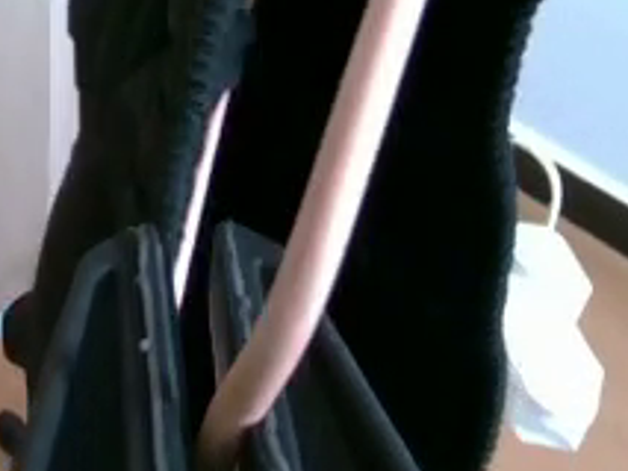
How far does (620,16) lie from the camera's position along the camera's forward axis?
166.2cm

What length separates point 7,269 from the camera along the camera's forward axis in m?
1.19

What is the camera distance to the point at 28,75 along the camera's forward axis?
1.00 m

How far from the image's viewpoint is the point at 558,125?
183.9cm

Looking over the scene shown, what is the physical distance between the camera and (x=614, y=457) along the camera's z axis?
4.798ft

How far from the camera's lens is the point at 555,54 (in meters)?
1.78
